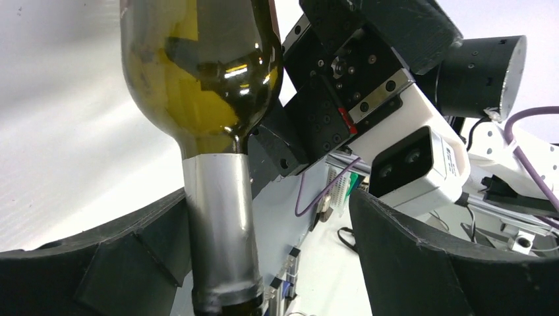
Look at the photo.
Query: What is the distance between the camera and the bottle, in cm? Round it.
Result: 10
Query: Does the hand's line of travel pass the bottle at a distance of 4 cm or less? (Y/N)
Result: N
